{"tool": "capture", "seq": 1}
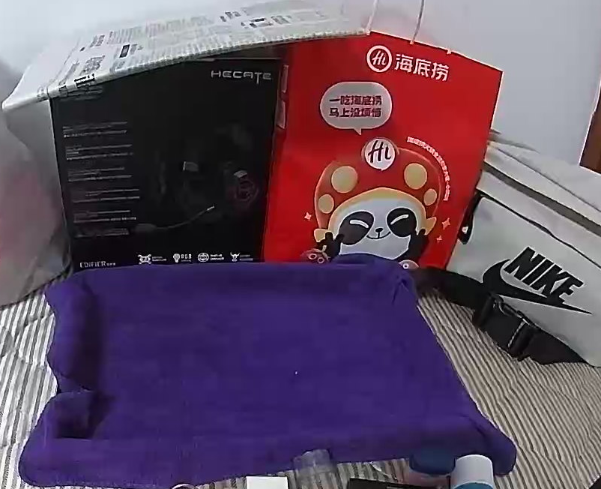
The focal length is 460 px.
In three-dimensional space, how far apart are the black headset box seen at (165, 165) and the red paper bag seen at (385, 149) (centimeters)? 21.8cm
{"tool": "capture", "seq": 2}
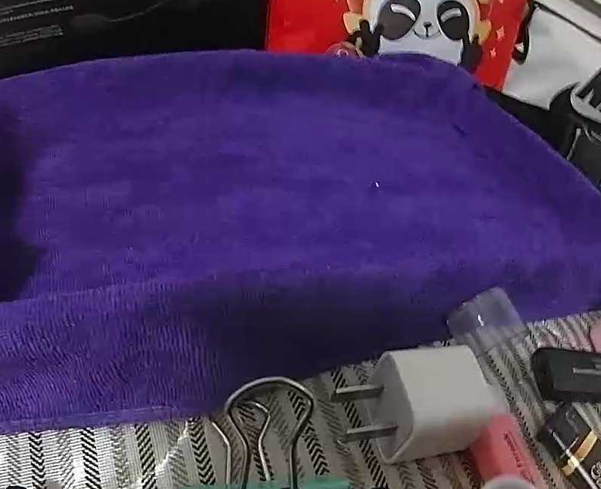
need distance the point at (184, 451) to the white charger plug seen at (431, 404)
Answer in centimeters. 6.8cm
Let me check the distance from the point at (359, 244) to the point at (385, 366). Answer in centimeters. 7.4cm
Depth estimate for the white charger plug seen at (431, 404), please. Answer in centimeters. 11.2cm
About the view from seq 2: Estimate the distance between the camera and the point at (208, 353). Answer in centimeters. 11.4cm
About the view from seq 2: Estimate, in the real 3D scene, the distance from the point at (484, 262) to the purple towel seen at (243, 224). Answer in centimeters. 9.5cm
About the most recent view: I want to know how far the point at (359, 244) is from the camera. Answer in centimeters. 19.1cm
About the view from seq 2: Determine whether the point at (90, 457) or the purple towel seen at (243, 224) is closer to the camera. the point at (90, 457)
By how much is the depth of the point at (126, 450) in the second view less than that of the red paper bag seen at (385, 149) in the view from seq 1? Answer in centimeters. 35.6cm
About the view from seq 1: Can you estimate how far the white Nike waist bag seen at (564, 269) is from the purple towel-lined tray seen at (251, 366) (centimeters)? 37.9cm
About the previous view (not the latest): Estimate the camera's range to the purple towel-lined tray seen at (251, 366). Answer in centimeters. 38.9cm
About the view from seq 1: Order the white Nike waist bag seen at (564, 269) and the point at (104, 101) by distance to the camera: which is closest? the point at (104, 101)
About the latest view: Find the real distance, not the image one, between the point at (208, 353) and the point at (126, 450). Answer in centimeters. 3.6cm
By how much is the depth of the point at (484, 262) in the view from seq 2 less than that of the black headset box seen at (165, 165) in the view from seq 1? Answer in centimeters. 28.4cm
